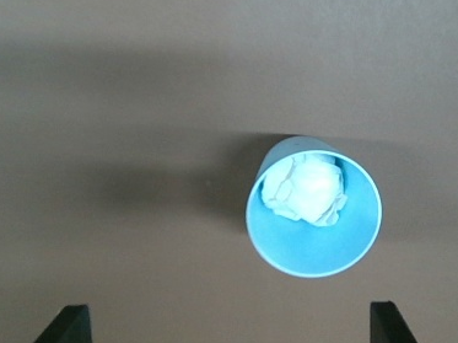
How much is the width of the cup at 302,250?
3.4 inches
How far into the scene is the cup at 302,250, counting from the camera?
11.9 inches
